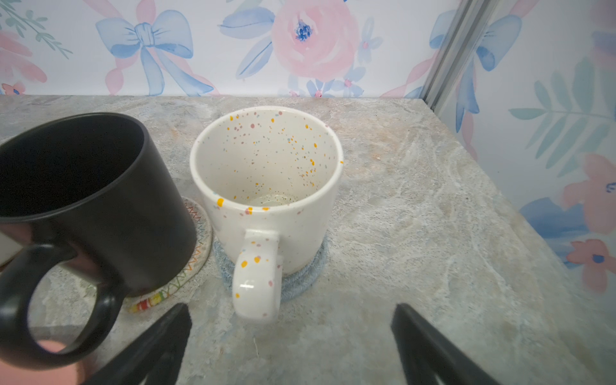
Hey, is the hand aimed at the black cup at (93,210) to within about 0.05 meters? True or false? Answer: false
Along the tool's pointing axis, how far past the tip is the speckled mug (metres)? Answer: 0.110 meters
fingertips to the black cup, forward component along the gripper's axis only (metres)? Answer: 0.027 meters
how far left right up down to get on the speckled mug
In metres, please. Answer: left: 0.025 meters and up: 0.032 meters
